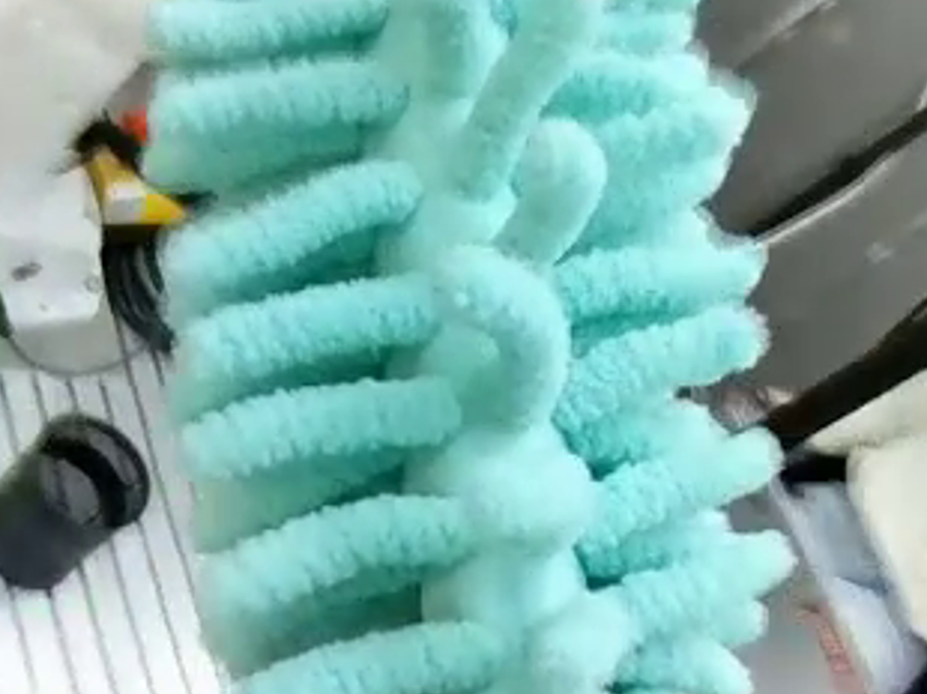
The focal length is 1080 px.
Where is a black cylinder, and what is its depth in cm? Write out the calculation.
Location: (76, 489)
Edge pixels: (19, 461), (101, 544)
Span in pixels = √((101 - 19)² + (544 - 461)²) = 117 px
Real span ≈ 6.1 cm
Depth = focal length · real span / span in pixels = 1080 · 6.1 / 117 = 56.3 cm
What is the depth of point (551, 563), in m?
0.103
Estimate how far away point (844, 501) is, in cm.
147.0
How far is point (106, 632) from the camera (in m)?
0.591
